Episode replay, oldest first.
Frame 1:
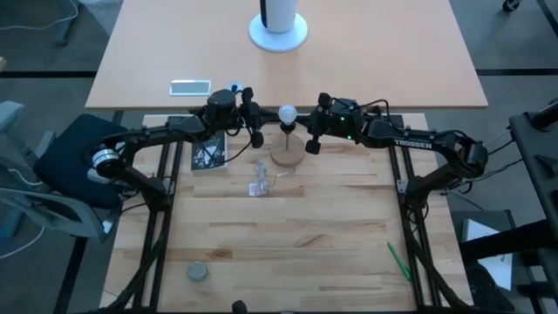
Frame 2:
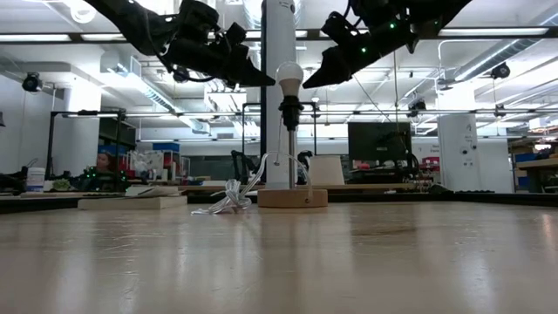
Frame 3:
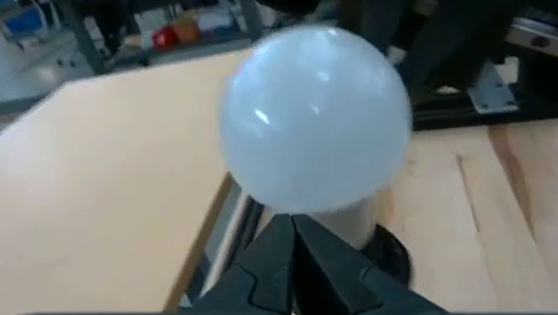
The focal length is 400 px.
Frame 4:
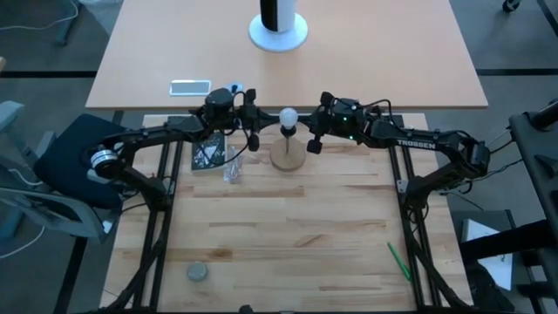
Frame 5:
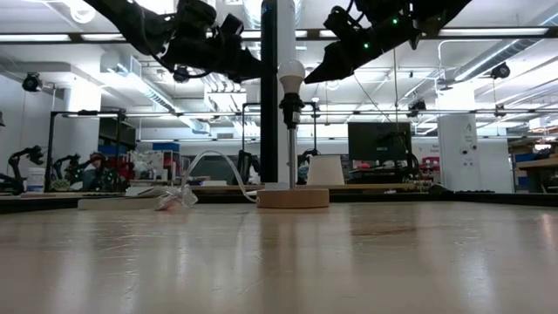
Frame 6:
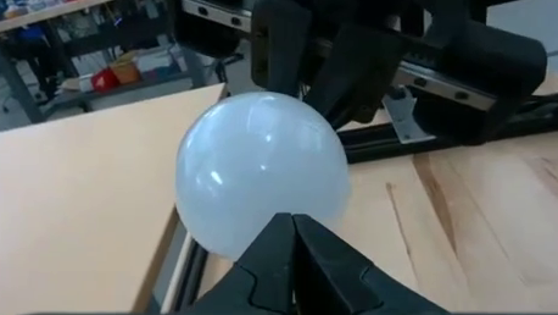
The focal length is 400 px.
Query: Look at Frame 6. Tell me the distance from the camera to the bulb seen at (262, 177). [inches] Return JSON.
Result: {"value_in": 4.5}
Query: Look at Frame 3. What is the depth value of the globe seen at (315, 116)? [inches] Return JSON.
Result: {"value_in": 5.0}
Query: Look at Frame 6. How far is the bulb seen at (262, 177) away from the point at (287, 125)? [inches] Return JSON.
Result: {"value_in": 0.7}
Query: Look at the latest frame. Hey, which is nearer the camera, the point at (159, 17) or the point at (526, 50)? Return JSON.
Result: {"value": "point at (526, 50)"}
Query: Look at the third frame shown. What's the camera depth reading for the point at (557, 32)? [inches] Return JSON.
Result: {"value_in": 6.8}
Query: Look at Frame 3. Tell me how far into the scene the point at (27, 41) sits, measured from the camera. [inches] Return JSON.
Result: {"value_in": 195.7}
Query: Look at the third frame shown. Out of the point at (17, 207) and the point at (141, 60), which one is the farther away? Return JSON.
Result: {"value": "point at (141, 60)"}
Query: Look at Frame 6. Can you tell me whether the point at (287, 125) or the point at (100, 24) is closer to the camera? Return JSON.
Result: {"value": "point at (287, 125)"}
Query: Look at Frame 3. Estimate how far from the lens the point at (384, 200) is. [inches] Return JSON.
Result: {"value_in": 18.7}
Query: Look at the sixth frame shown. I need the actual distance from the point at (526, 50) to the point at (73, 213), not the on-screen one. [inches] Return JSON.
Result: {"value_in": 26.7}
